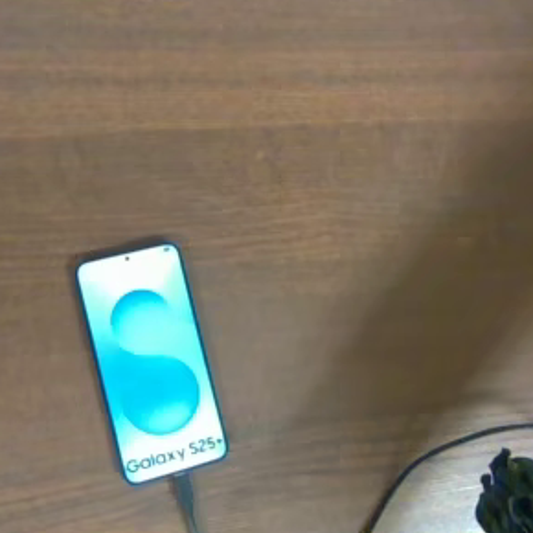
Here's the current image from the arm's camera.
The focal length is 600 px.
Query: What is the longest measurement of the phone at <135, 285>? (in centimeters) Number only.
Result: 15.8
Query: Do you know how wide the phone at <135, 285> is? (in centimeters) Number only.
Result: 7.4
